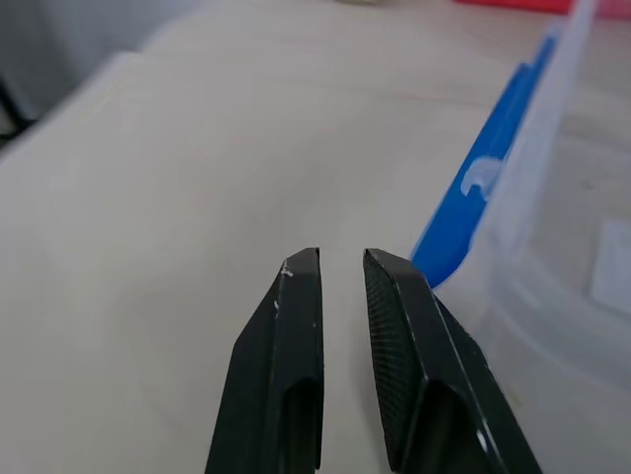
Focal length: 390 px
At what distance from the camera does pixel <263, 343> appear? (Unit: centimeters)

about 6.4cm

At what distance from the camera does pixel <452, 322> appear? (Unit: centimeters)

about 6.7cm

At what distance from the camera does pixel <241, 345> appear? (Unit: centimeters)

about 6.5cm

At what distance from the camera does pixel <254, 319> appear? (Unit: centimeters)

about 6.8cm

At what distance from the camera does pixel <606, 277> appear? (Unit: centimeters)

about 14.4cm

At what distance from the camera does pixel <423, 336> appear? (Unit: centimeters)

about 6.3cm

